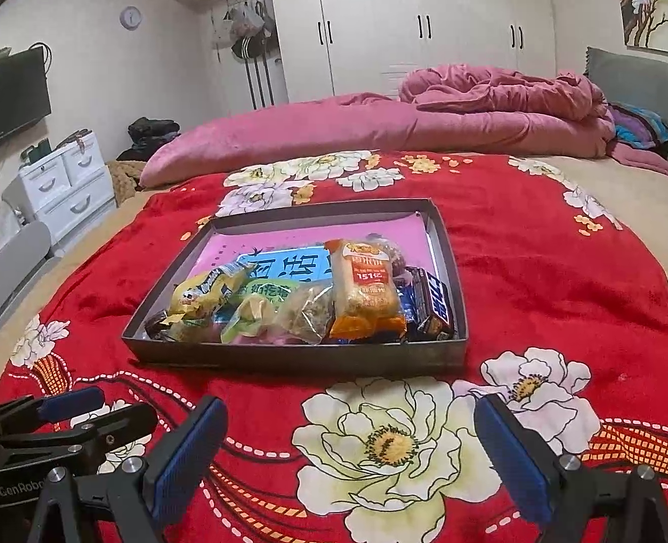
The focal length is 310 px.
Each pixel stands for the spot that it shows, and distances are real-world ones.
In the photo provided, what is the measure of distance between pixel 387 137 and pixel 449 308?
0.547 meters

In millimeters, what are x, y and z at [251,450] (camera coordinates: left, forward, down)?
(55, 172, 113)

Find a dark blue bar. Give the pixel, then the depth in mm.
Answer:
(433, 304), 213 mm

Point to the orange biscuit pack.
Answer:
(364, 289)

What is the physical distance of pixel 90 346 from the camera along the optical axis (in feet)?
0.897

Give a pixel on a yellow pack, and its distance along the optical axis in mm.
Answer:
[205, 293], 235 mm

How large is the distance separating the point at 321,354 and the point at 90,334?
315 mm

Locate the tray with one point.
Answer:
[296, 355]

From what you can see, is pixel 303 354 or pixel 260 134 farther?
pixel 260 134

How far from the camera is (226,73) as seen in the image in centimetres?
275.9

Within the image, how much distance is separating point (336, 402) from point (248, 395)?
0.218 feet

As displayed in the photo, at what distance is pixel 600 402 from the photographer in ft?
0.459

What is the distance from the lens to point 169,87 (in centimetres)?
214.6

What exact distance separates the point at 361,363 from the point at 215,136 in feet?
2.452

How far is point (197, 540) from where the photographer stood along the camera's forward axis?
0.117 m

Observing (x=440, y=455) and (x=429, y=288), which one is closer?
(x=440, y=455)

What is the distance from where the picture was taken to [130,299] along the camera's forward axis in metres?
0.337

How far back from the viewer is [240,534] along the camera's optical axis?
0.122 metres

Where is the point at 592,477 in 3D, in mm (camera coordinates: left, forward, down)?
(-66, 45, 51)

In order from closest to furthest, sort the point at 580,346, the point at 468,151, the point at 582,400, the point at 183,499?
the point at 183,499 < the point at 582,400 < the point at 580,346 < the point at 468,151

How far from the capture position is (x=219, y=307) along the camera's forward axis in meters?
0.246
